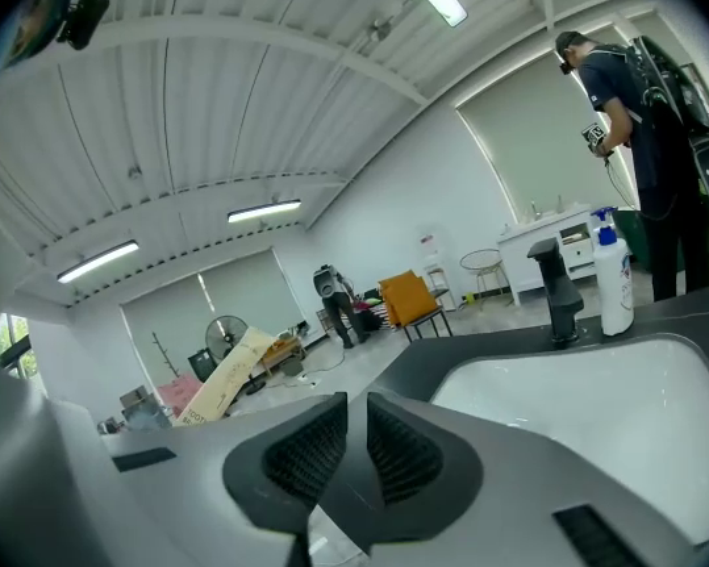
The camera's distance to the surface at 219,199 comes out to 7.4 ft.
In camera coordinates, the surface at 371,157 has a depth of 9.8 ft.
From the viewpoint of this photo, the surface at 244,405 is 8.5 ft away.
The camera sees the surface at 354,328 at a depth of 10.6 ft.
